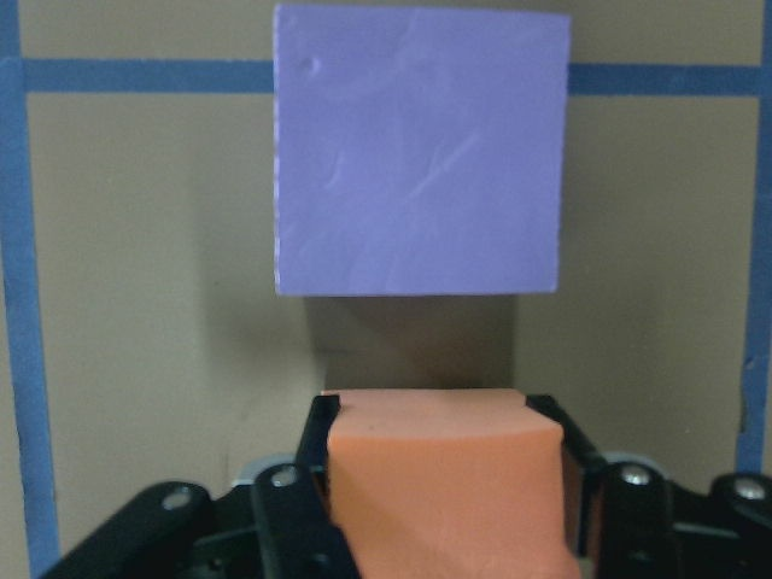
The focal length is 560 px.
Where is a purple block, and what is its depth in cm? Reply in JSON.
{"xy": [422, 115], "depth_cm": 11.8}
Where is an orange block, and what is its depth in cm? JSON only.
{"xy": [446, 481], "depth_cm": 12.3}
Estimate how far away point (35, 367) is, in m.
0.177
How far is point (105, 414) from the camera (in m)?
0.180
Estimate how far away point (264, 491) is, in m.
0.104
